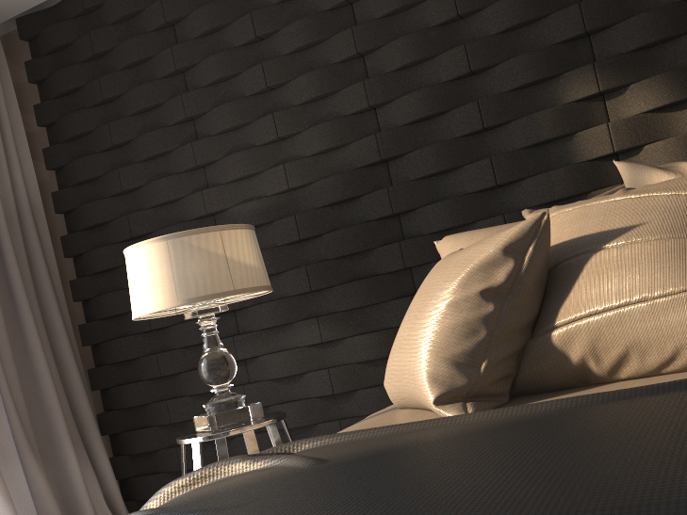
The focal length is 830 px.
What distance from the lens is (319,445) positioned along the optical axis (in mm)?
1575

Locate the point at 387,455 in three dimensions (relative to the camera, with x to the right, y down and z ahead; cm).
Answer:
(7, 31, 131)

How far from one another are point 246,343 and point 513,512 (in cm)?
251

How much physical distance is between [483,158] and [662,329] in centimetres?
139

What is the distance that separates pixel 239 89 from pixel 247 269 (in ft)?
3.10

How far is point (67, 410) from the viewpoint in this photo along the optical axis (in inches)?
140

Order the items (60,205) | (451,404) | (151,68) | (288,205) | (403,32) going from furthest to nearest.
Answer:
(60,205)
(151,68)
(288,205)
(403,32)
(451,404)

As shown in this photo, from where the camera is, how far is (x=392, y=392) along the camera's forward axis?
1.95m

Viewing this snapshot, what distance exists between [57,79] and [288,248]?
136 centimetres

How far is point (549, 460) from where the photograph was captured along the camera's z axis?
102 cm

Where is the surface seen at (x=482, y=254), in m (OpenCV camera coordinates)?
(0.29, -0.01, 1.73)

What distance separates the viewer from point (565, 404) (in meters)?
1.35

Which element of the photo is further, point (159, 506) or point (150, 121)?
point (150, 121)

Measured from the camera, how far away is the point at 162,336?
3.55m

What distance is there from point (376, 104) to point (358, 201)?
13.9 inches

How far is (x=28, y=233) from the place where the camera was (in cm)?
370

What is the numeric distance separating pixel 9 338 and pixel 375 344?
157cm

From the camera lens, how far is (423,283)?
192cm

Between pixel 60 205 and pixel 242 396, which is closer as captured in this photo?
pixel 242 396

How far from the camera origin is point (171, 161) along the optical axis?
3473 millimetres

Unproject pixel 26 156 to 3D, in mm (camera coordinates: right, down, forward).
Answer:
(-1410, -449, 3822)

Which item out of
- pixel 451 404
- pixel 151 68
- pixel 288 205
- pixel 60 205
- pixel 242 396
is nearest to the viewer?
pixel 451 404

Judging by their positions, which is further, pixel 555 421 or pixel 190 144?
pixel 190 144
